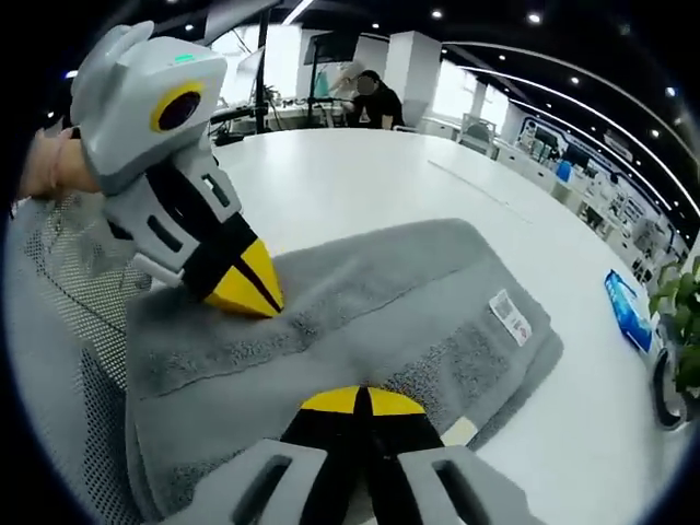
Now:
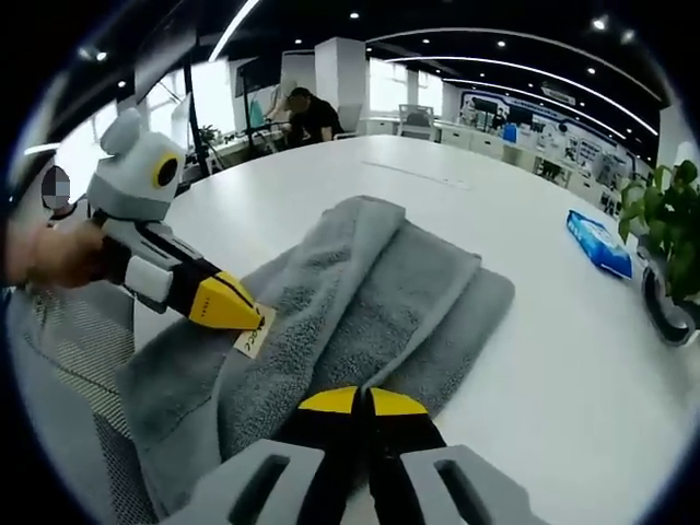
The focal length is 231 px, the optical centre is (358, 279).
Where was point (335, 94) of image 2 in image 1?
[402, 86]
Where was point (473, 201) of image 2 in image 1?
[524, 233]
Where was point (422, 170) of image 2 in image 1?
[480, 186]
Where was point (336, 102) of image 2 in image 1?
[402, 94]
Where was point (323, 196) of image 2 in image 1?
[379, 185]
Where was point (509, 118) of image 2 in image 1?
[564, 156]
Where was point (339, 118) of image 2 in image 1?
[402, 111]
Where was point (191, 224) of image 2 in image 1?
[234, 178]
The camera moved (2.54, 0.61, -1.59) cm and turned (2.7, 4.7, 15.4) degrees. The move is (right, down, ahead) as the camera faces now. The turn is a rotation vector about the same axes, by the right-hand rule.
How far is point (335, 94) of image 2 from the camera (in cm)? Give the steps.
Same point in image 1: (402, 86)
Lens distortion: too large to triangulate
Depth ~ 309.1 cm
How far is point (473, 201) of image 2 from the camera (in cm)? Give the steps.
Same point in image 1: (524, 233)
Lens distortion: too large to triangulate
Depth ~ 36.7 cm
